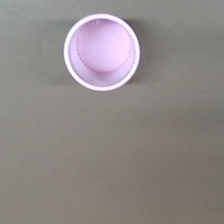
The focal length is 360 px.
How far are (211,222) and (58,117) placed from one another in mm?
322

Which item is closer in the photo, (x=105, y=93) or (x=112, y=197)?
(x=105, y=93)

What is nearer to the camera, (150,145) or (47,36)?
(47,36)

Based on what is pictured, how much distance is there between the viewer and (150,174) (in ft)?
1.925

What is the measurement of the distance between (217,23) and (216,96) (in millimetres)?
107

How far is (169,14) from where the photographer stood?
51.8 centimetres

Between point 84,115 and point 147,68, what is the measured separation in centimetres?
11.9

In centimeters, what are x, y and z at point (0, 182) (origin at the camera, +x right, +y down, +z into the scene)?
(-18.6, 11.9, 59.2)

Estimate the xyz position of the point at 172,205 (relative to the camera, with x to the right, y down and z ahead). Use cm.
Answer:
(10.4, 16.2, 60.3)

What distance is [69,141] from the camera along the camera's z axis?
57.1cm

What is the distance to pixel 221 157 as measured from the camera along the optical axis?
1.896ft

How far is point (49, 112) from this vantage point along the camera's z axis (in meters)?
0.558

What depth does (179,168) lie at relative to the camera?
0.583 m

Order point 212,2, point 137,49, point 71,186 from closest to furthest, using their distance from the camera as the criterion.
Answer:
point 137,49 < point 212,2 < point 71,186

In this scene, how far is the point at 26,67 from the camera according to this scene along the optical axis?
0.539 metres

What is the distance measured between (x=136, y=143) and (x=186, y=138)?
0.262 feet

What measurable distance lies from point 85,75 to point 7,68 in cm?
13.4

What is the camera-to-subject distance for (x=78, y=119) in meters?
0.561

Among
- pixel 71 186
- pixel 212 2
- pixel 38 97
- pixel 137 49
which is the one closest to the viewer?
pixel 137 49

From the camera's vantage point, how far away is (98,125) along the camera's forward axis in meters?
0.564

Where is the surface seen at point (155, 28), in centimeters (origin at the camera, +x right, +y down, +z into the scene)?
(6.3, -11.8, 52.4)

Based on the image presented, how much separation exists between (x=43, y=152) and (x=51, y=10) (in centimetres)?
21.5

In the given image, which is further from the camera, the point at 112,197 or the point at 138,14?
the point at 112,197
